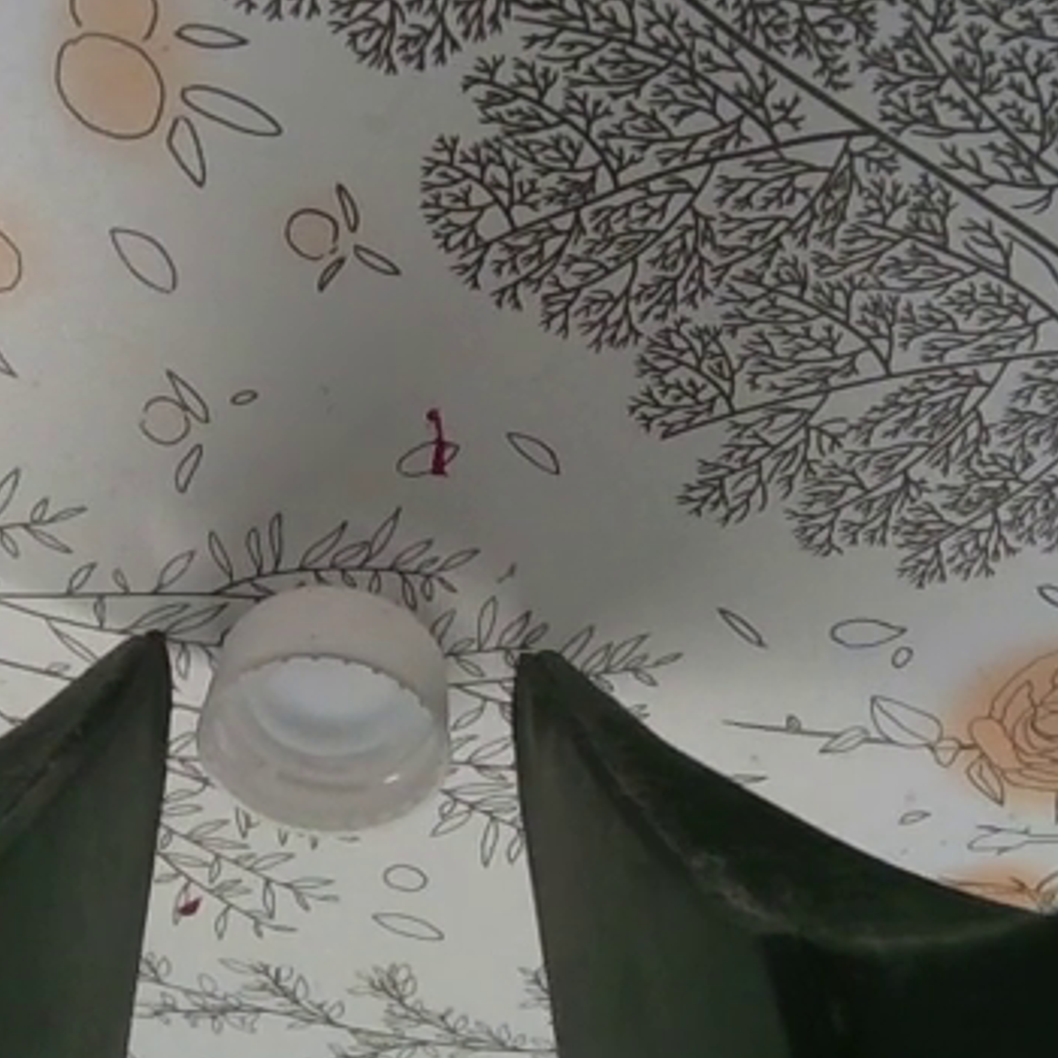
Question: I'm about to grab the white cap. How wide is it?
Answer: 3.0 cm

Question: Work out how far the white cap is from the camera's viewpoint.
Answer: 14.5 cm

